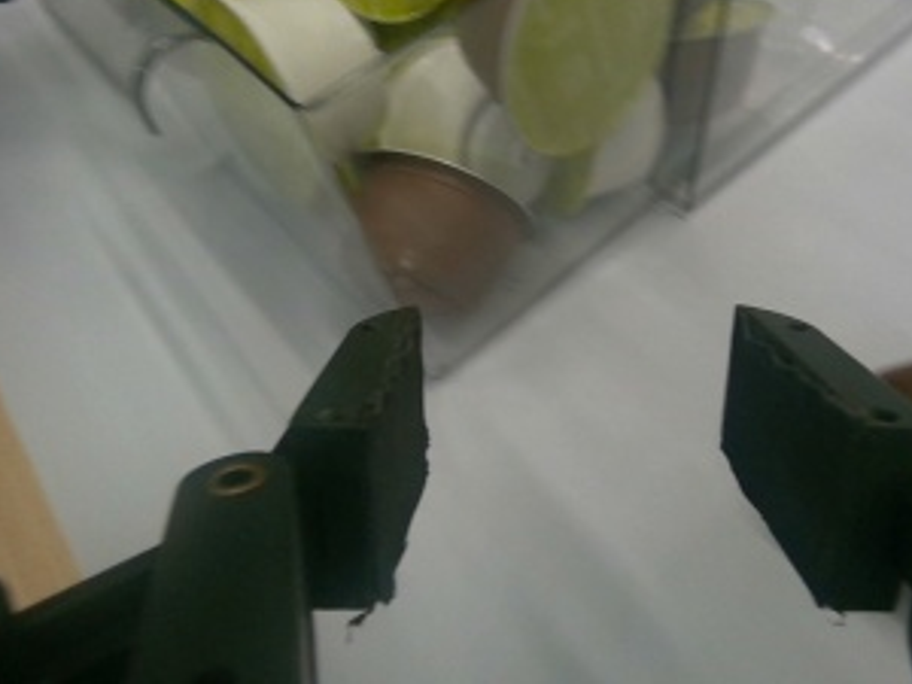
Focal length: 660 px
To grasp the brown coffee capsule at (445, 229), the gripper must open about 1.7 inches.
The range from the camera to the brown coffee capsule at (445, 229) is 6.5 inches.
